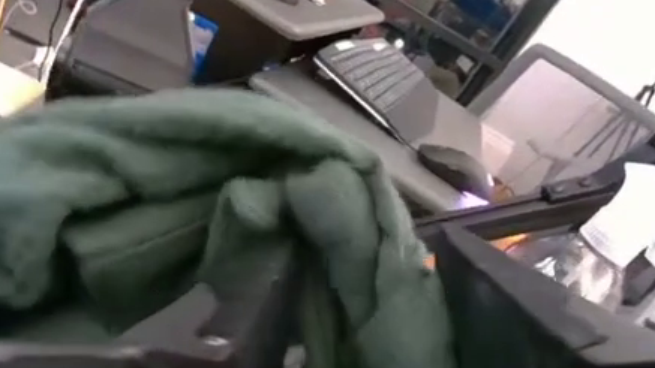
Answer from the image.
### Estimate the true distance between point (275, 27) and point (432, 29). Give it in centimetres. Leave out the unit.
296.5

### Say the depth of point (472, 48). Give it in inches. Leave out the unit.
129.3

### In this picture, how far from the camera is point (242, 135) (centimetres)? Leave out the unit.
9.6

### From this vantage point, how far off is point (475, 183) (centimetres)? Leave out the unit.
66.7

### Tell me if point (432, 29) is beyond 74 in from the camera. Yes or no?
yes

